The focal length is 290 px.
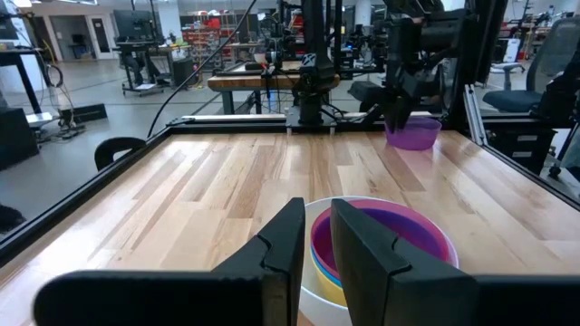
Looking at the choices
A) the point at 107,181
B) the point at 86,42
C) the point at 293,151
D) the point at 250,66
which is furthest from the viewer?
the point at 86,42

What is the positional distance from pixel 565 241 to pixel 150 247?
522 millimetres

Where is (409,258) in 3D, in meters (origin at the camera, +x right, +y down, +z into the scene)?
(0.025, 0.020, 0.063)

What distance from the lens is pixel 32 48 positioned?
3419mm

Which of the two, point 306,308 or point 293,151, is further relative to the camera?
point 293,151

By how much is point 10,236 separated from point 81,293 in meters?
0.49

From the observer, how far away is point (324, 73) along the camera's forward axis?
27.32 inches

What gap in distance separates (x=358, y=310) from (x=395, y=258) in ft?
0.08

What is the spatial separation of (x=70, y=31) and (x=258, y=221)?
5.82m

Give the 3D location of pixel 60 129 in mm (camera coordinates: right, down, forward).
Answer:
(-2908, -451, 3632)

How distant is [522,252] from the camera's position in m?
0.35

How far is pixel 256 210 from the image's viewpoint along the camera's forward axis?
446 mm

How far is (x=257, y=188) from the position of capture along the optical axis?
51.0cm

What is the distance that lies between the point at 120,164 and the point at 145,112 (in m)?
4.09

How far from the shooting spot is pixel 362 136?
2.473 feet

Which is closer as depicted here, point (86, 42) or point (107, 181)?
point (107, 181)

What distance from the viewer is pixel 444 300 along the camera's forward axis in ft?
0.14

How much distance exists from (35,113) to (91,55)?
5.585 feet

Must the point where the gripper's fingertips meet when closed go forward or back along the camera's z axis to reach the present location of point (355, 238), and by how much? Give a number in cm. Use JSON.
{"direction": "back", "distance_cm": 3.4}

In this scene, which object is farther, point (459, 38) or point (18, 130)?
point (18, 130)

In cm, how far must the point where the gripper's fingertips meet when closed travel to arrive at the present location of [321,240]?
19.2

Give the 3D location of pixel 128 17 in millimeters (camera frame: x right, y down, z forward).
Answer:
(-2420, -2186, 4277)

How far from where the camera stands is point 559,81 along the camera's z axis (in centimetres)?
74.5

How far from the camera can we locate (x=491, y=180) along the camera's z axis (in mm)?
512

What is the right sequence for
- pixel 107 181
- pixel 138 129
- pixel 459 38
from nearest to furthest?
pixel 459 38 < pixel 107 181 < pixel 138 129

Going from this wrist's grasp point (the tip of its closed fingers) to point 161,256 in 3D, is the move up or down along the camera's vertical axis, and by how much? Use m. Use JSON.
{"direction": "down", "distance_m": 0.092}

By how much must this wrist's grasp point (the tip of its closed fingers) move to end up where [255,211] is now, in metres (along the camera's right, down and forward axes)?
(-0.067, 0.050, 0.334)
